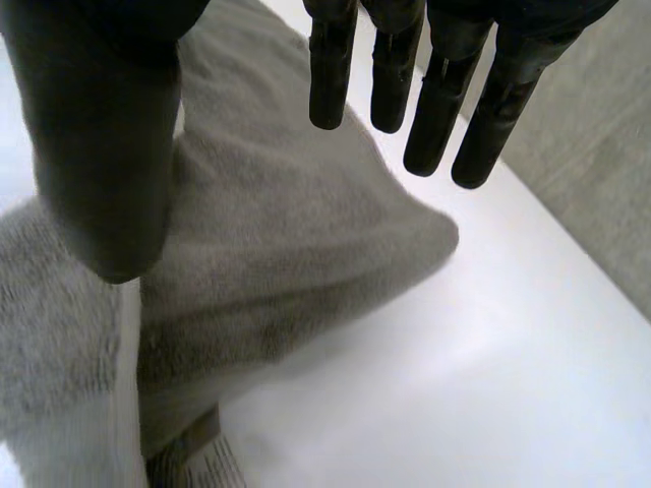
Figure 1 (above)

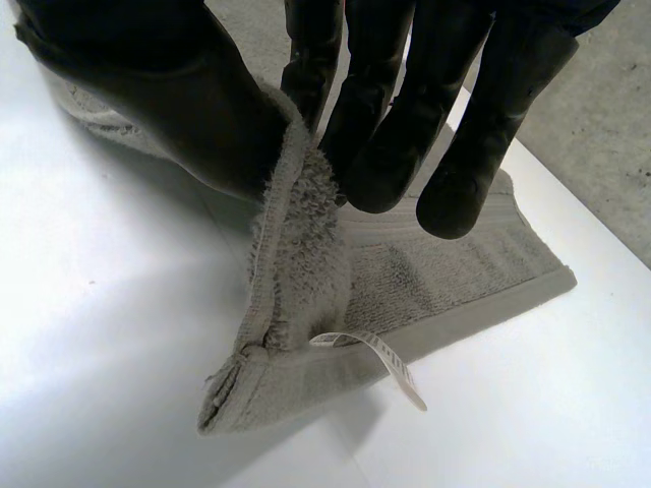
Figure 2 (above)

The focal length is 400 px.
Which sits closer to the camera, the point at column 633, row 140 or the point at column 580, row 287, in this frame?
It's the point at column 580, row 287.

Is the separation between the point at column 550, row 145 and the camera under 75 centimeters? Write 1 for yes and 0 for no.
1

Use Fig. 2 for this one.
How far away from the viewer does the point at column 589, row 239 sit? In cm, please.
Close to 49.6 centimeters.

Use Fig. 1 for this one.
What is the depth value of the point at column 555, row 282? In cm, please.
I'd estimate 48.0 centimeters.

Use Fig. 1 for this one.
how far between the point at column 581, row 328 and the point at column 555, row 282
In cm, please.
About 6.0 centimeters.

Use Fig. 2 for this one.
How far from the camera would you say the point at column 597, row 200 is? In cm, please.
I'd say 55.0 centimeters.

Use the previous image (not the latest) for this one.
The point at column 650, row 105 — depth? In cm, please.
It's 49.9 centimeters away.

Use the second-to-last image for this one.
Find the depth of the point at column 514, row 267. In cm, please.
The camera is 46.0 centimeters from the point at column 514, row 267.

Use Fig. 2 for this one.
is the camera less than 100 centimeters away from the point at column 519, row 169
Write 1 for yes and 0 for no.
1

